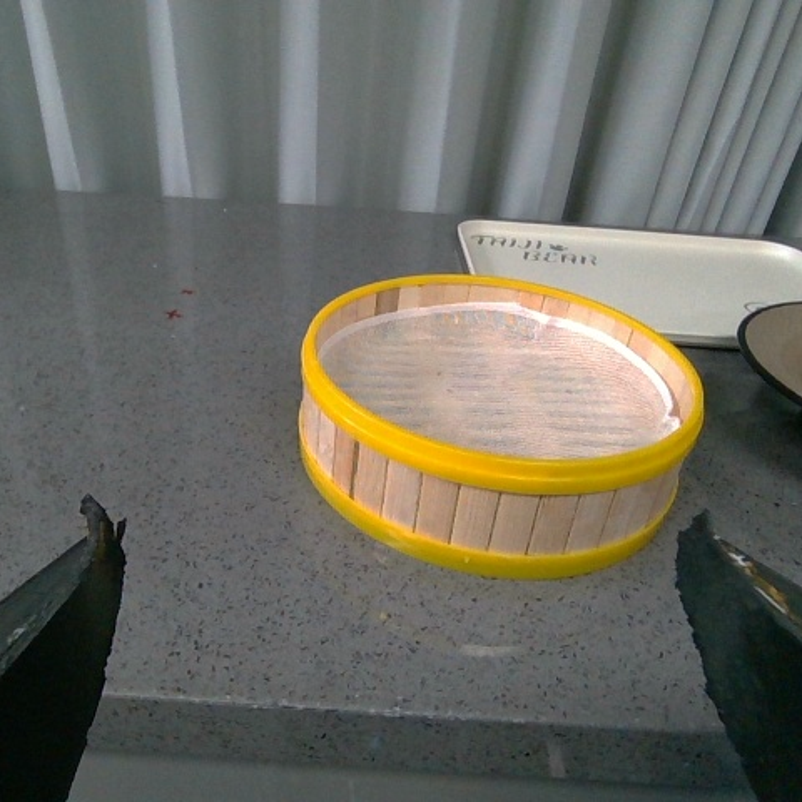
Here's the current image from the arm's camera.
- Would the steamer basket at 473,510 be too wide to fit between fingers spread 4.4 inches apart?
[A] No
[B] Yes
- [B]
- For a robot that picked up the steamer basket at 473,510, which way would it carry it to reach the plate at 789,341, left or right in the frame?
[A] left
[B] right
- [B]
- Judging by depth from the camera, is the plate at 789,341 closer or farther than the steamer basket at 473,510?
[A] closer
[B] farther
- [B]
